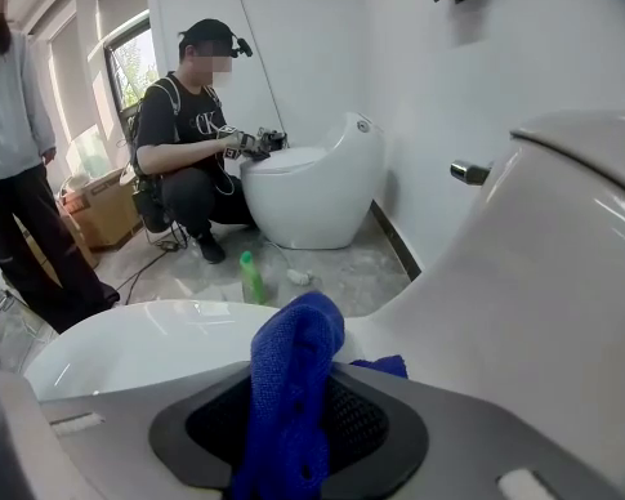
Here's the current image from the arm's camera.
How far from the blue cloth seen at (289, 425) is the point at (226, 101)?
The segment joining the point at (226, 101) and the blue cloth seen at (289, 425) has a length of 1800 mm.
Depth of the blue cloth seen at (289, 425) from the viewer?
The blue cloth seen at (289, 425) lies at roughly 75 mm from the camera.
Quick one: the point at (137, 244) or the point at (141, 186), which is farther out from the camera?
Between the point at (137, 244) and the point at (141, 186), the one that lies farther from the camera is the point at (137, 244).
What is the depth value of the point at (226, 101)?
The point at (226, 101) has a depth from the camera of 1215 mm.
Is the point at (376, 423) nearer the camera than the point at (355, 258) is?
Yep.
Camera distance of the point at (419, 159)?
Measured from the camera, the point at (419, 159) is 744 mm away.
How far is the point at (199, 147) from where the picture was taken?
The camera sees the point at (199, 147) at a depth of 621 mm.
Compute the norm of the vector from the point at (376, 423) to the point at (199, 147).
The 3D distance between the point at (376, 423) and the point at (199, 147) comes to 853 mm.
